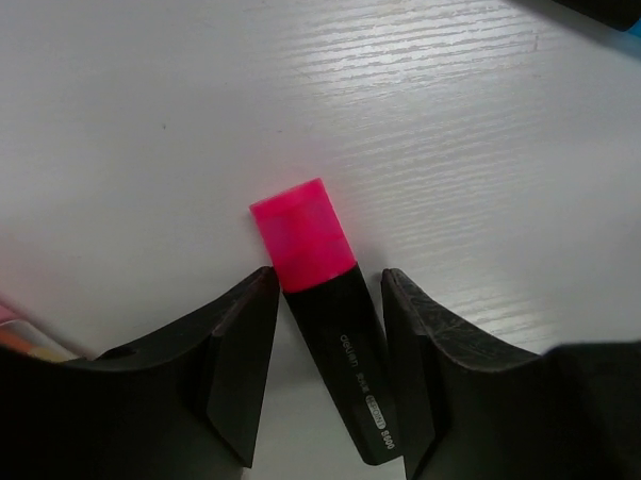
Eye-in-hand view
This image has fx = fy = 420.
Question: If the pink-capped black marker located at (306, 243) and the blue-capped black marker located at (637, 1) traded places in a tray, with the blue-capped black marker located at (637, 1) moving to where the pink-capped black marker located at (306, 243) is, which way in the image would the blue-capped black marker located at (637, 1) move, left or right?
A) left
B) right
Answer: A) left

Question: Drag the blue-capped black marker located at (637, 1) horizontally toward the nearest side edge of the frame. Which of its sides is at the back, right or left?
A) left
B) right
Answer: A) left

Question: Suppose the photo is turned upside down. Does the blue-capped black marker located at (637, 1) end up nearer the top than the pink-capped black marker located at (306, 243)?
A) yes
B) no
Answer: B) no

